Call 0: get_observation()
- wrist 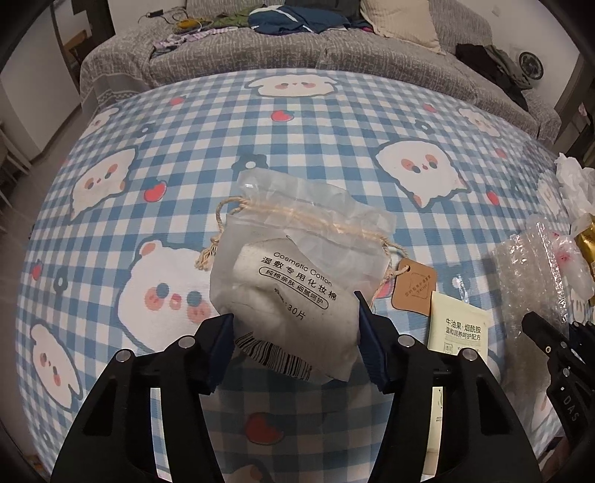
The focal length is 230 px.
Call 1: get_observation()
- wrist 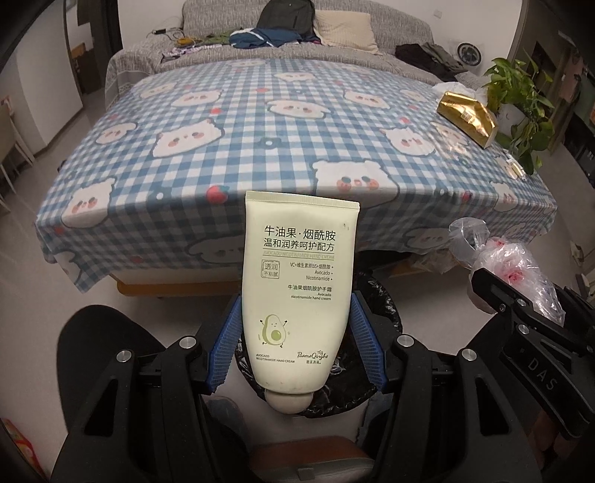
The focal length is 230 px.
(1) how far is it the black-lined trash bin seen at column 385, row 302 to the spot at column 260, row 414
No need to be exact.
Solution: I get 17 in.
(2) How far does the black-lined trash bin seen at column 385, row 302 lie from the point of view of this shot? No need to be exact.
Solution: I'd estimate 15 in.
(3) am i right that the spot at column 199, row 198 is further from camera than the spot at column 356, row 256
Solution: No
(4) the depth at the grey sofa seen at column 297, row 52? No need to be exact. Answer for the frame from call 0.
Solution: 21 in, roughly.
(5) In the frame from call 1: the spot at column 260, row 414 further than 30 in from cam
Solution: No
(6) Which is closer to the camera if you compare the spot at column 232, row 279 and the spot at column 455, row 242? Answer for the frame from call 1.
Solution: The spot at column 455, row 242 is the nearer one.
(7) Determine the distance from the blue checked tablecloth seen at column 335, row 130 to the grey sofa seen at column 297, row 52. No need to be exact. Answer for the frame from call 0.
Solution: It's about 23 in.
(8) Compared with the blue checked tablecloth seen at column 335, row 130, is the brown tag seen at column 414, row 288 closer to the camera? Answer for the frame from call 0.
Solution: Yes
